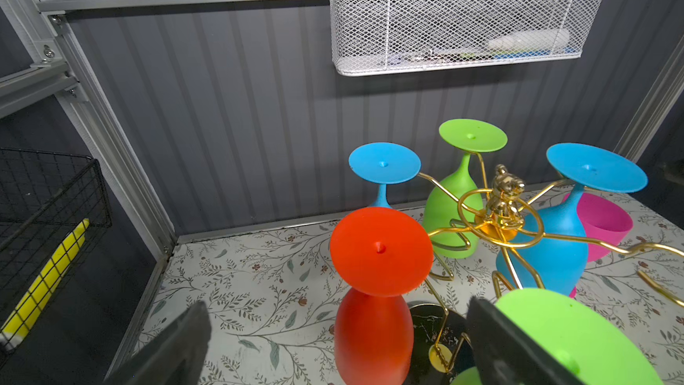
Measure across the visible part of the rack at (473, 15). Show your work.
Real size ~ 39.3 cm
Opposite edges: (331, 23), (596, 12)
Apparent size = sqrt((596 - 331)**2 + (23 - 12)**2) = 265 px
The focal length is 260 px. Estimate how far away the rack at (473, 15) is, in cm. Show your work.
Depth = focal length * real size / apparent size = 260 * 39.3 / 265 = 38.6 cm
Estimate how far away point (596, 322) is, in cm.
15.1
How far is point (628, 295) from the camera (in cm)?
46.7
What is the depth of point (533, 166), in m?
0.711
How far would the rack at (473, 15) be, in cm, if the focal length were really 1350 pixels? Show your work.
Depth = focal length * real size / apparent size = 1350 * 39.3 / 265 = 200.2 cm
